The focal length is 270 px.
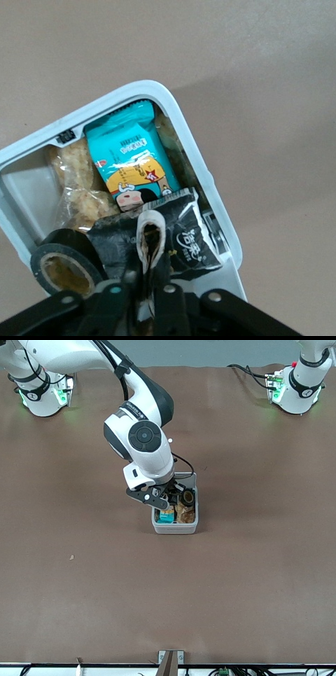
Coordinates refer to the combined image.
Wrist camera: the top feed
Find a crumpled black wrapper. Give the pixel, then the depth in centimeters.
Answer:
(182, 238), 15.9 centimeters

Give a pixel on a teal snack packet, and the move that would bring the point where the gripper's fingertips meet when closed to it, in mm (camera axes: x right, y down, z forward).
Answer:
[129,164], offset (-15, -63, 22)

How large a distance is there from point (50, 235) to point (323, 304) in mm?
325

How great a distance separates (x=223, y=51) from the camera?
0.270 m

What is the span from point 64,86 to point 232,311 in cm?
26.9

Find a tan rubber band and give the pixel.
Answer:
(149, 238)

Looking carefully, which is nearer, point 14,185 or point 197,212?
point 197,212

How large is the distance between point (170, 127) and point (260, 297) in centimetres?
25.7

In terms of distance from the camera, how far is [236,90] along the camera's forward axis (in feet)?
0.911

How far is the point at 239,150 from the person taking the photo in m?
0.290

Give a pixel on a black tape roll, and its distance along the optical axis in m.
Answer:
(66, 264), 0.189 m

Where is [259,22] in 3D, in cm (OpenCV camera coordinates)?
(8.9, -14.2, 26.3)

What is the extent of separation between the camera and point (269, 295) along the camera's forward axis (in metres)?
0.327

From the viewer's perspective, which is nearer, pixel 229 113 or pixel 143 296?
pixel 143 296

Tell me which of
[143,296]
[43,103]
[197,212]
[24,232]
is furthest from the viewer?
[43,103]

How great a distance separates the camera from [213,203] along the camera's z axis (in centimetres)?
18.2

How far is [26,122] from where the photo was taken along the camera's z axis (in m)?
0.297

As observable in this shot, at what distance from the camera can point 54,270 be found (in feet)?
0.612

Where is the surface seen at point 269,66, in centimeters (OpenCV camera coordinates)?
(10.1, -10.2, 27.1)

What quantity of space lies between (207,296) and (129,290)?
1.35 inches

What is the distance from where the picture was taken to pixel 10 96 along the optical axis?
0.292 metres
